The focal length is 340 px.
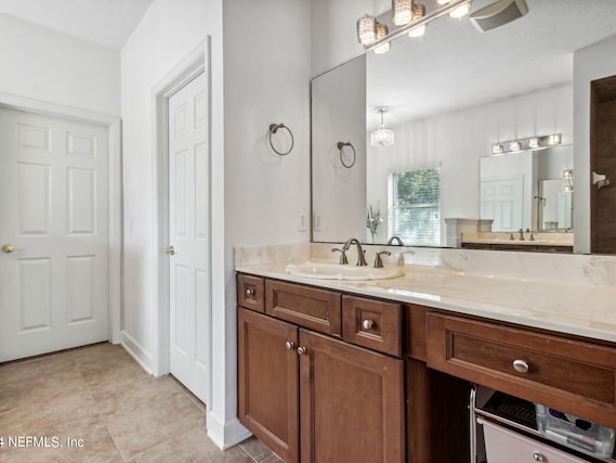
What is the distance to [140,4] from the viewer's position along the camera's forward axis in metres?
2.55

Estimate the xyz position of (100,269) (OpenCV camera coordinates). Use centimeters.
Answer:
(-193, 35, 316)

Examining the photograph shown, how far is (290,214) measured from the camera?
200 centimetres

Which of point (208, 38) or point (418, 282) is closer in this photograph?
point (418, 282)

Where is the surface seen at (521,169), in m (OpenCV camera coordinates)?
(0.86, -0.25, 1.36)

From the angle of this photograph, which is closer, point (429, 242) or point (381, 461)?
point (381, 461)

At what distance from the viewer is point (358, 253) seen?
1730 millimetres

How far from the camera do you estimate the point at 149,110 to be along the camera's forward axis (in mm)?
2565

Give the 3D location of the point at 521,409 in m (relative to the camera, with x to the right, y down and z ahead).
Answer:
(0.66, 0.55, 1.05)

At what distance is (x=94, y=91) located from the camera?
306 centimetres

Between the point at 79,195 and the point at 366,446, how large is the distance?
3122 millimetres

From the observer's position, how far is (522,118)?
1342mm

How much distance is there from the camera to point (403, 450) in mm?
1028

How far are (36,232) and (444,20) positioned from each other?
3.31m

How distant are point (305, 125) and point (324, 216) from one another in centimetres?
58

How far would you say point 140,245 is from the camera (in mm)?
2785

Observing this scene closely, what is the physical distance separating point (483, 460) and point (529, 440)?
0.45 m

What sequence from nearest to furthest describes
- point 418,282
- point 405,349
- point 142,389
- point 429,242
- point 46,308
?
point 405,349 < point 418,282 < point 429,242 < point 142,389 < point 46,308

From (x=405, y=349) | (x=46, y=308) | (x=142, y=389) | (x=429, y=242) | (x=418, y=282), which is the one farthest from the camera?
(x=46, y=308)

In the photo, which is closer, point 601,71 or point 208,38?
point 601,71

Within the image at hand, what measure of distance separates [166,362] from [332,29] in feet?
8.25

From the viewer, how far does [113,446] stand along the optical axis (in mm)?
1705

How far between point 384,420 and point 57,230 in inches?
122
